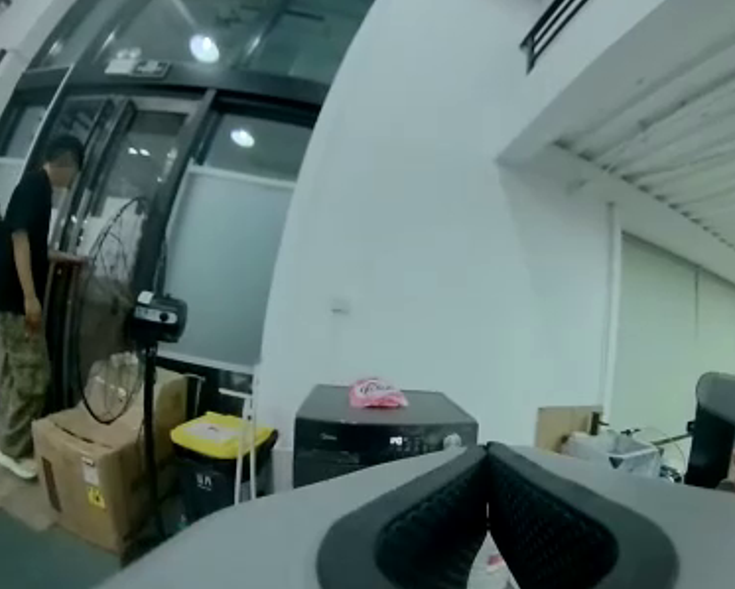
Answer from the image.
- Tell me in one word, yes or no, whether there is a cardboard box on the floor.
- Yes
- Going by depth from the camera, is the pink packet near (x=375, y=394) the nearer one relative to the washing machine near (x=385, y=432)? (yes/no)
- No.
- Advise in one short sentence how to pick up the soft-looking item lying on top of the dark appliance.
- Grip it gently by a raised fold and lift it straight up so it isn't crushed or torn.
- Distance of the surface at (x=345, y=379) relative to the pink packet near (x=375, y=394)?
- Approximately 0.53m.
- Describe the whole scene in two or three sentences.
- An indoor space with high white walls has a tall, dark-framed glass entrance on the left, where a person in a dark T-shirt and camouflage-patterned trousers is standing. Near the entrance are a fan on a stand, a cardboard box and a dark bin with a yellow lid, and a dark front-panelled appliance with a pink packet on top stands against the wall. The dark jaws of a gripper fill the bottom of the view.
